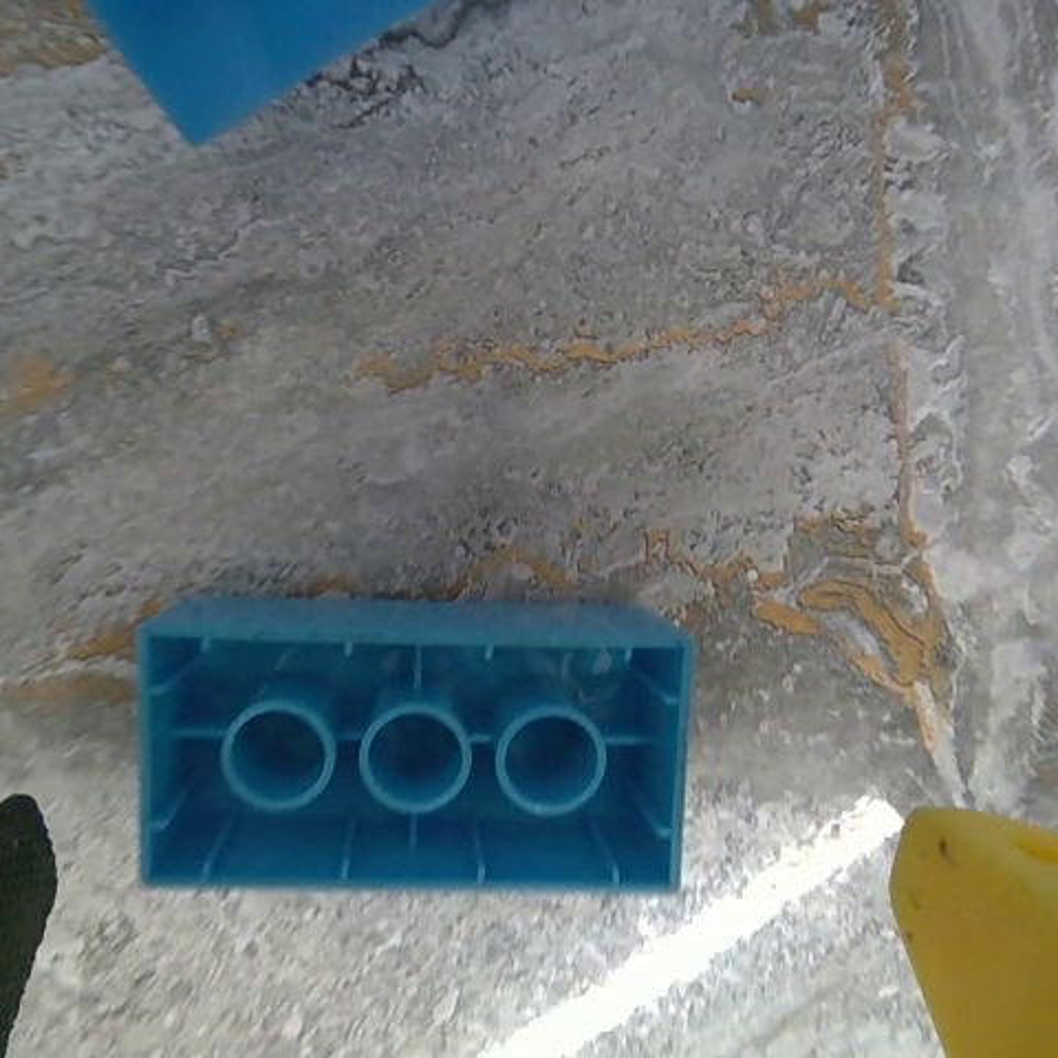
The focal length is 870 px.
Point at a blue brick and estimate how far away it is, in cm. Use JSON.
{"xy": [336, 743], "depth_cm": 10.3}
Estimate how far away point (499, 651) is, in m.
0.109
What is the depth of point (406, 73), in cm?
11.5
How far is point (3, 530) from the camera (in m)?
0.118
